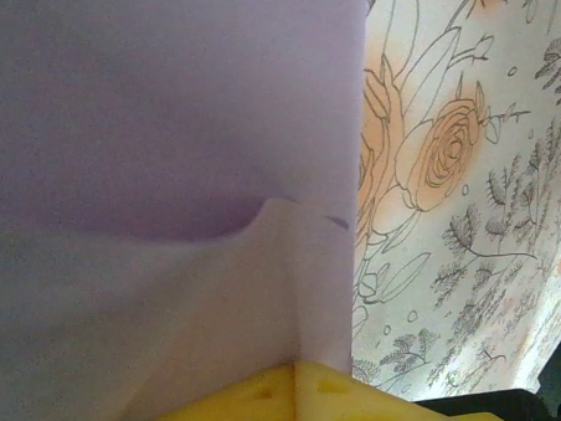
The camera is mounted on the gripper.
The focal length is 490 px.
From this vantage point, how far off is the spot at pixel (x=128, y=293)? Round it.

0.06 meters

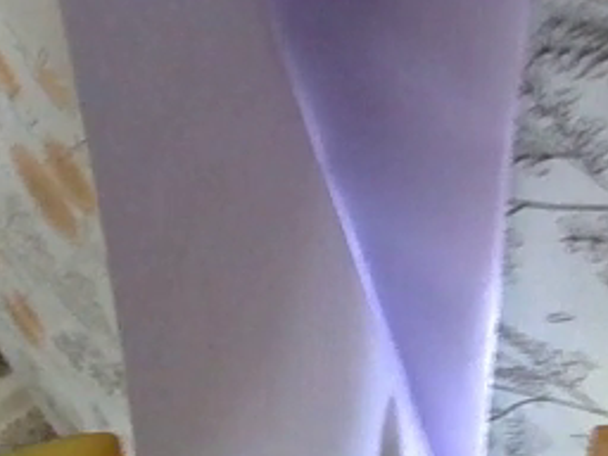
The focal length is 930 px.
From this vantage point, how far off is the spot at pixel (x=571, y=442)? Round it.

0.16 meters

